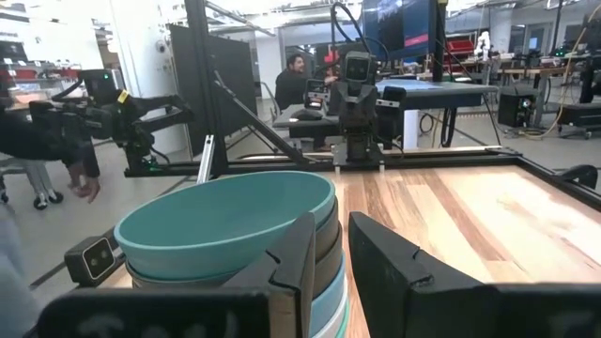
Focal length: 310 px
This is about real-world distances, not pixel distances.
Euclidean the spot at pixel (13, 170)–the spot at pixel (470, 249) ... 3.70 m
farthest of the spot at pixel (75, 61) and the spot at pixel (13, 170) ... the spot at pixel (75, 61)
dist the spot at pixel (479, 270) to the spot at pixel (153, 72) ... 4.28 m
